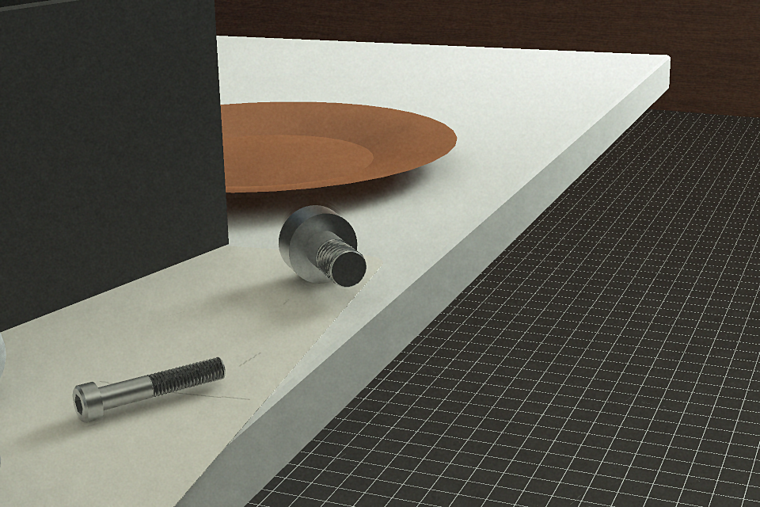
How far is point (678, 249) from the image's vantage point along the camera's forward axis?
8.369ft

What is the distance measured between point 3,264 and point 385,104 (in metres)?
0.45

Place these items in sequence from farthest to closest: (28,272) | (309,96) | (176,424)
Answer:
1. (309,96)
2. (28,272)
3. (176,424)

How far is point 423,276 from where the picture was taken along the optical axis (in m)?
0.55

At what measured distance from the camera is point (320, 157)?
731 mm

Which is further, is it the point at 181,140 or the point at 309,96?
the point at 309,96

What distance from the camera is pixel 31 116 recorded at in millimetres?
483

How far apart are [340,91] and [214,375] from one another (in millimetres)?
536

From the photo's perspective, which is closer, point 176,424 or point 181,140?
point 176,424

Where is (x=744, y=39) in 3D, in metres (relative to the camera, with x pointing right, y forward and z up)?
(1.048, 3.655, 0.616)

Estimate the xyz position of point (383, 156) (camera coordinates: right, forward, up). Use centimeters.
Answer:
(0.2, 72.0, 5.5)

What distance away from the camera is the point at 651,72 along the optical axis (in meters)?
1.00

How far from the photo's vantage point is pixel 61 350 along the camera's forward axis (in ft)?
1.54

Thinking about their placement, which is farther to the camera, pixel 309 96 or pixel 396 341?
pixel 309 96

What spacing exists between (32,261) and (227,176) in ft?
0.69

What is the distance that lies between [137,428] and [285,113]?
1.414 ft

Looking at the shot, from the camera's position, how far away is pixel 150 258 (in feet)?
1.80

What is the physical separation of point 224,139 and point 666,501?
1.00 metres

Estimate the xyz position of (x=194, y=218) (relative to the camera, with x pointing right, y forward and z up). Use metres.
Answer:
(-0.083, 0.567, 0.016)

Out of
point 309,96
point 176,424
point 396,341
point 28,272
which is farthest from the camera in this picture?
point 309,96

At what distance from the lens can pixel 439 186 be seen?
68.0 centimetres

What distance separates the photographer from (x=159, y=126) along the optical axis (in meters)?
0.54

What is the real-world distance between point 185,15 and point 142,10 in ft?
0.08
